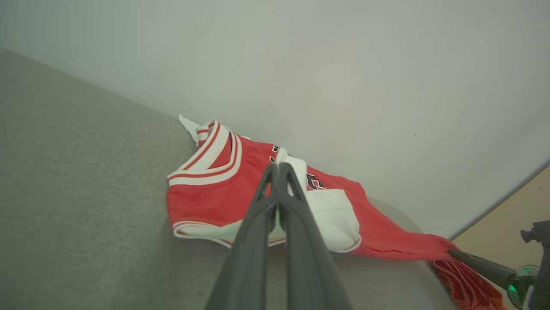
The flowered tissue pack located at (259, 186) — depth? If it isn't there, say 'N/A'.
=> N/A
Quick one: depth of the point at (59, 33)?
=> The camera is 33.8 cm from the point at (59, 33).
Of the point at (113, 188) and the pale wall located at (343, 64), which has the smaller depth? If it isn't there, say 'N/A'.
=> The nearer one is the point at (113, 188).
